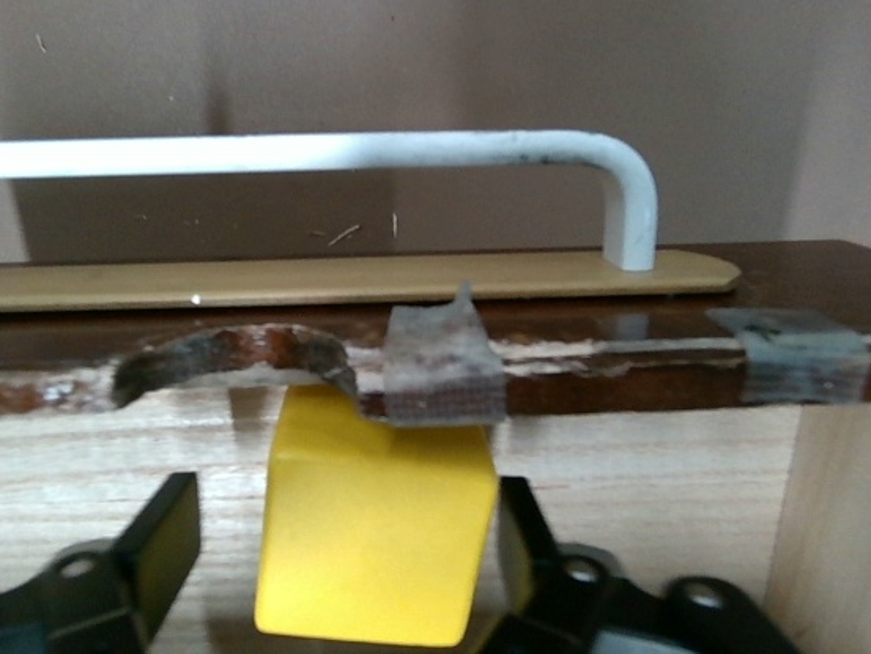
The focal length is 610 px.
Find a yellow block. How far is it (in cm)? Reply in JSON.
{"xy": [378, 511], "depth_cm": 13.5}
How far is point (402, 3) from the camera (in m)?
0.256
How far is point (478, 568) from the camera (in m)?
0.141
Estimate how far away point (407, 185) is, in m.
0.282
